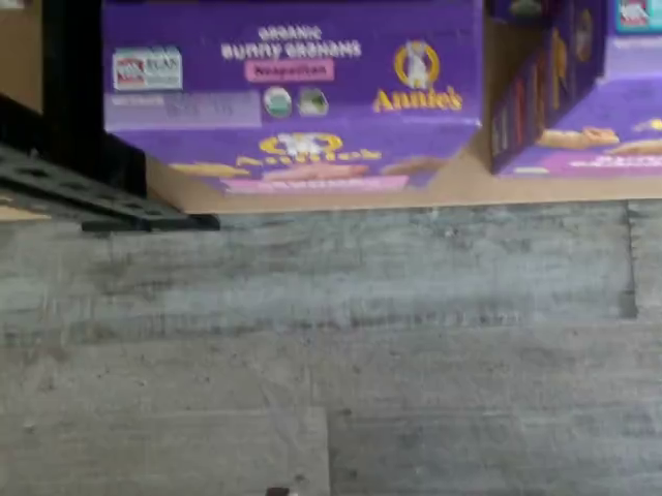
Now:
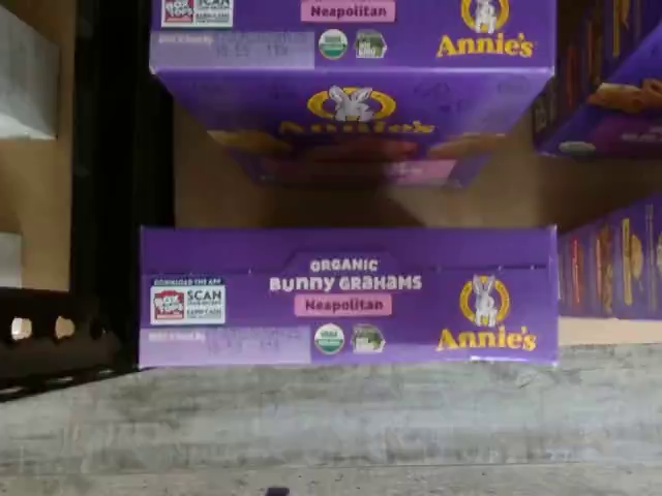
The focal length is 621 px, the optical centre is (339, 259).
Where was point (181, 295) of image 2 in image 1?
[141, 62]
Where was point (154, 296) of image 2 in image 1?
[116, 62]
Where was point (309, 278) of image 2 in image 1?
[258, 45]
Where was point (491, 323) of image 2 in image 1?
[422, 84]
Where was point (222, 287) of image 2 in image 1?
[179, 55]
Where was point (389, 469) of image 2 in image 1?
[353, 334]
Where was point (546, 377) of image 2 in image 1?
[499, 248]
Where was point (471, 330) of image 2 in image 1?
[403, 90]
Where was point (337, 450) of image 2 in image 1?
[305, 317]
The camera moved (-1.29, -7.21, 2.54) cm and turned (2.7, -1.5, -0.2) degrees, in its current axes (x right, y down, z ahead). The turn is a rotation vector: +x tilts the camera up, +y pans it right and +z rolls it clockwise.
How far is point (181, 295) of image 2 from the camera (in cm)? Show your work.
In image 1: (141, 62)
Lens distortion: small
Without the rotation = (141, 62) rotated by (-2.7, 1.5, 0.2) degrees = (162, 95)
Shift in y = 95 - 295 = -200 px
Pixels from centre = 95 - 259 = -164 px
Depth = (focal length * move down - pixels from centre * move ahead) / shift = (621 * (-7.21) - (-164) * 2.54) / (-200) = (-4477.41 - (-416.56)) / (-200) = -4060.85 / (-200) = 20.3 cm
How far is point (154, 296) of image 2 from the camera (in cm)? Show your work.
In image 1: (116, 62)
Lens distortion: small
Without the rotation = (116, 62) rotated by (-2.7, 1.5, 0.2) degrees = (138, 95)
Shift in y = 95 - 296 = -201 px
Pixels from centre = 95 - 259 = -164 px
Depth = (focal length * move down - pixels from centre * move ahead) / shift = (621 * (-7.21) - (-164) * 2.54) / (-201) = (-4477.41 - (-416.56)) / (-201) = -4060.85 / (-201) = 20.2 cm
